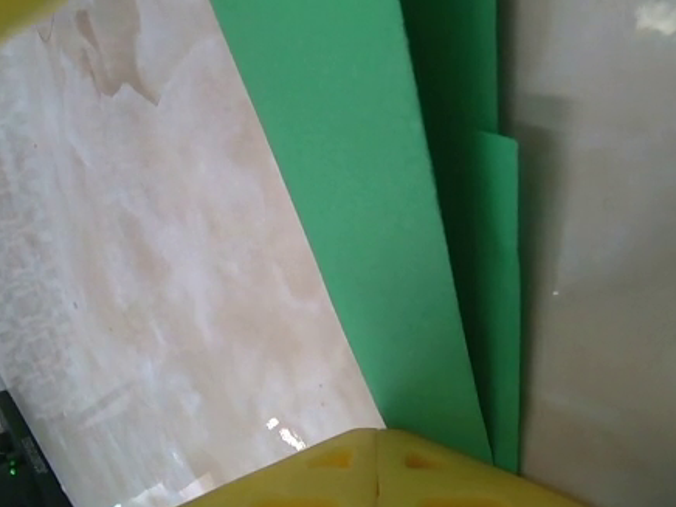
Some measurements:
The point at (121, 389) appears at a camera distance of 21 centimeters.
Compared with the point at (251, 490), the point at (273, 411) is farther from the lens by 5 centimeters.
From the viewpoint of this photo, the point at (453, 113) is 6 centimeters away.
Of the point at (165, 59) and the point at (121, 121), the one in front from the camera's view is the point at (165, 59).
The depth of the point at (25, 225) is 27 centimeters.
